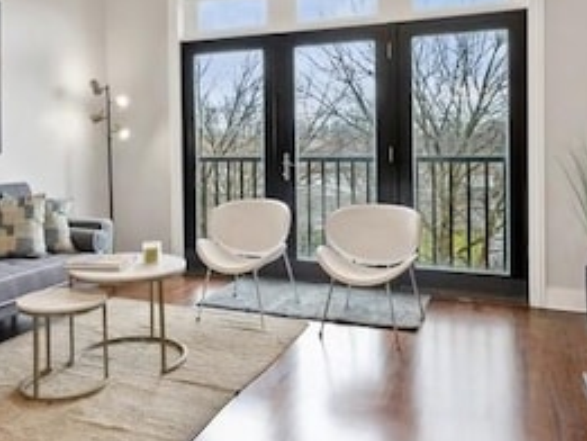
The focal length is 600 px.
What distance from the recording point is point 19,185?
13.6 ft

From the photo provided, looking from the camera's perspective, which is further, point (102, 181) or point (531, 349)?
point (102, 181)

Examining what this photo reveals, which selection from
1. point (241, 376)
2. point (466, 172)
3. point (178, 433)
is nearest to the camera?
point (178, 433)

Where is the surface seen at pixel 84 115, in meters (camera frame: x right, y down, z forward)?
(-1.84, -0.93, 4.99)

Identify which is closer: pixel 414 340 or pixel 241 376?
pixel 241 376

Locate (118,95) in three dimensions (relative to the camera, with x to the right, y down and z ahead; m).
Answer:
(-1.60, -1.14, 5.15)

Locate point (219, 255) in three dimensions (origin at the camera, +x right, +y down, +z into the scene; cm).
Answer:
(-49, 20, 379)

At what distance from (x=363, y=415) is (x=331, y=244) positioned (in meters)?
1.51

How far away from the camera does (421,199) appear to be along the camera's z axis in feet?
14.8

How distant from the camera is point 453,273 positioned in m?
4.55

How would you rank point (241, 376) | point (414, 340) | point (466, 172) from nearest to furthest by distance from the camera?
point (241, 376)
point (414, 340)
point (466, 172)

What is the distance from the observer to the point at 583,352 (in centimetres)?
341

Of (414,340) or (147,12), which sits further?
(147,12)

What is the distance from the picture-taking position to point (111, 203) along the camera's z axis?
17.5ft

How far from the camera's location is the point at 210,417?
8.37 feet

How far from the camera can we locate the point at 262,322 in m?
3.78

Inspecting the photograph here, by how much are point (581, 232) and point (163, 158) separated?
3.25 meters

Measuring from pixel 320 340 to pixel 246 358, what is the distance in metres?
0.53

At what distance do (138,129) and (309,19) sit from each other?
180cm

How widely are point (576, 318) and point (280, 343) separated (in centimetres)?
195

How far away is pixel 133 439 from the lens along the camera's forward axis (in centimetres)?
233

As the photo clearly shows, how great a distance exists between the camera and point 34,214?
12.2 feet

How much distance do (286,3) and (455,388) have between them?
124 inches
